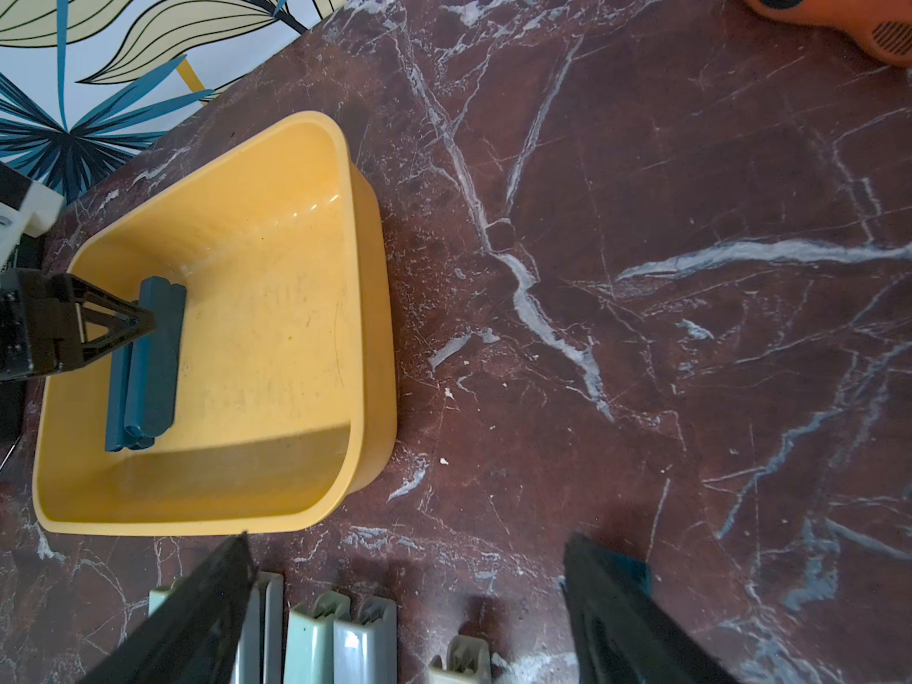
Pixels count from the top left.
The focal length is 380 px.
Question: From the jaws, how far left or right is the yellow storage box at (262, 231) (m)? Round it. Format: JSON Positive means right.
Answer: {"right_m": -0.13}

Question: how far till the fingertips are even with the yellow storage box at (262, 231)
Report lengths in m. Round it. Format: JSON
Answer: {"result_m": 0.30}

